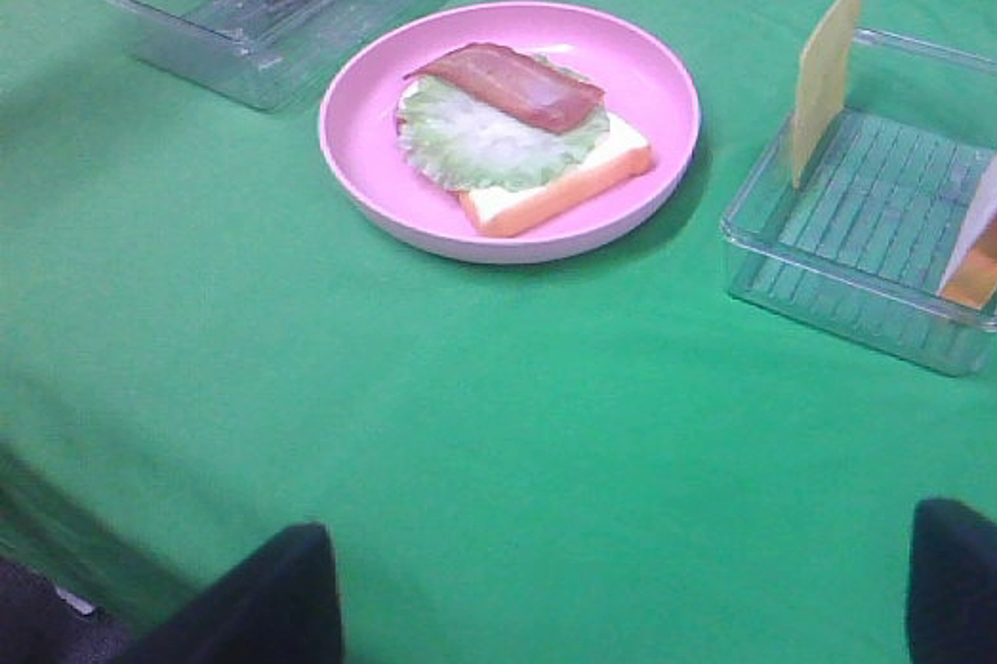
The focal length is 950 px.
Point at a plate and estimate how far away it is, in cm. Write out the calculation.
Pixel: (645, 83)
Edges: (319, 131), (696, 131)
Size in pixels = 696 - 319 = 377 px
Actual size ≈ 20.1 cm
Distance from the camera = focal length · actual size / size in pixels = 950 · 20.1 / 377 = 50.6 cm
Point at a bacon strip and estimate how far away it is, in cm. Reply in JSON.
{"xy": [492, 73], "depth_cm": 52.1}
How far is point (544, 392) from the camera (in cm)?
43.2
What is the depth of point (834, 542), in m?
0.384
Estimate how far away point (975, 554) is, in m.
0.101
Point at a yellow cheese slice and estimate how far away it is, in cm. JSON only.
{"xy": [824, 58], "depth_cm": 50.5}
